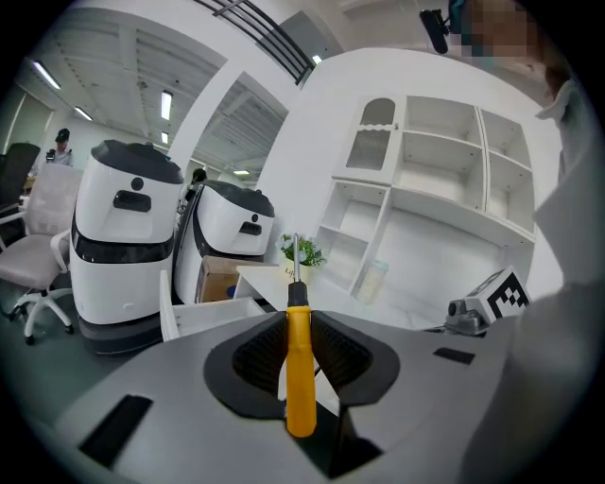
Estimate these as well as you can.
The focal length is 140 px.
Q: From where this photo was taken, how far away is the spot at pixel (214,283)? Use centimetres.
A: The spot at pixel (214,283) sits about 51.2 centimetres away.
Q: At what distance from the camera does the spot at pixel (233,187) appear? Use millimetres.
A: Maybe 773 millimetres.
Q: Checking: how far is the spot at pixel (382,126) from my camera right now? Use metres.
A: The spot at pixel (382,126) sits about 0.542 metres away.
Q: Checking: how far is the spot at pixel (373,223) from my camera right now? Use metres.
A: About 0.765 metres from the camera.
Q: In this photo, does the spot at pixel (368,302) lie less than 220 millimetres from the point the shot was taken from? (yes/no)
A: no
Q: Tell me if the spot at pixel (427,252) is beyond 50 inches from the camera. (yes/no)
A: no
